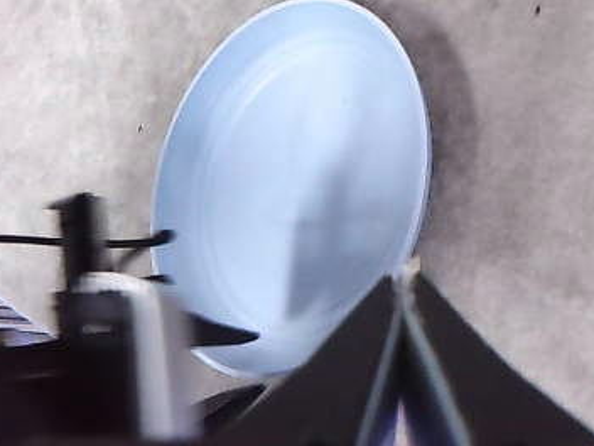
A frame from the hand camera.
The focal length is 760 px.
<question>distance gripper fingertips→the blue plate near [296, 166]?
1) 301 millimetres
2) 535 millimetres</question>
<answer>1</answer>
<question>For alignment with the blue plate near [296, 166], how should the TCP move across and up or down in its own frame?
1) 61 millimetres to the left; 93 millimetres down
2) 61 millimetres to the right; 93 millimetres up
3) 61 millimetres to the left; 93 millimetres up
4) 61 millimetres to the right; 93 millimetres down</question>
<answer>1</answer>
